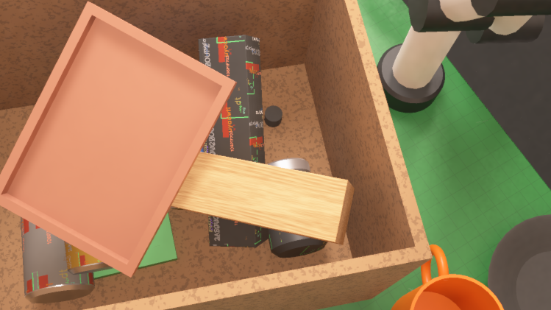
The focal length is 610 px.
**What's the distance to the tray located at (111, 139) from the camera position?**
501 millimeters.

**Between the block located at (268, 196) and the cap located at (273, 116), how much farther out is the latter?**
214 millimeters.

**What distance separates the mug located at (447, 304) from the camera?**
655 millimeters.

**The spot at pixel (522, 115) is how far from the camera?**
1047 millimeters.

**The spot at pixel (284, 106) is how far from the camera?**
727 millimeters.

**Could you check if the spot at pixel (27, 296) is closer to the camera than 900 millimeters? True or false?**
True.

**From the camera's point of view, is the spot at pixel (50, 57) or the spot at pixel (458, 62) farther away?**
The spot at pixel (458, 62).

